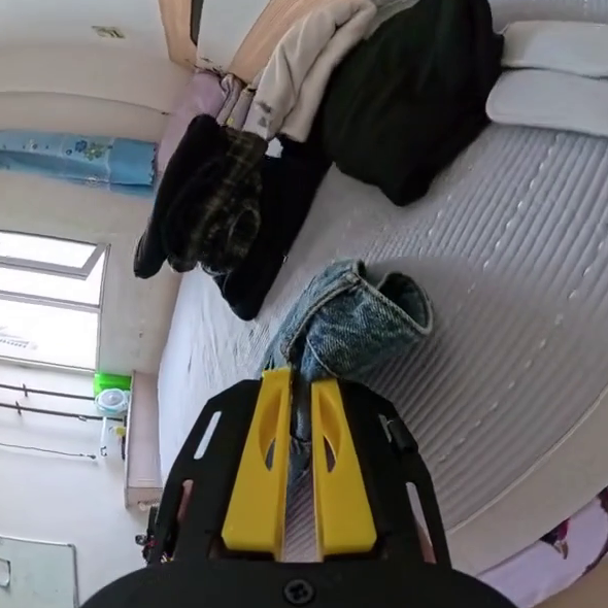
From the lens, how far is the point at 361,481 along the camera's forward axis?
6.3cm

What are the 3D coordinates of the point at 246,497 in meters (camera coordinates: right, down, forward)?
(-0.014, 0.046, 0.059)

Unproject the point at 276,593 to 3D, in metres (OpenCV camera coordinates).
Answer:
(-0.005, 0.050, 0.033)

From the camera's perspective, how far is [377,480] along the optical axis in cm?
6.3

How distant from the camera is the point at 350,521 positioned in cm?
5.3

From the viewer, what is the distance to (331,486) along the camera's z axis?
62 millimetres

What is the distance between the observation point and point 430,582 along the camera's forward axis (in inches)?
1.32

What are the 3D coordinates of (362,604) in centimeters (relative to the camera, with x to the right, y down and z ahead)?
(1.1, 5.1, 3.1)

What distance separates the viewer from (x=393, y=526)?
0.05m

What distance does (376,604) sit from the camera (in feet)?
0.10

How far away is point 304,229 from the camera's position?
23.7cm

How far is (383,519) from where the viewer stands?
0.05 metres
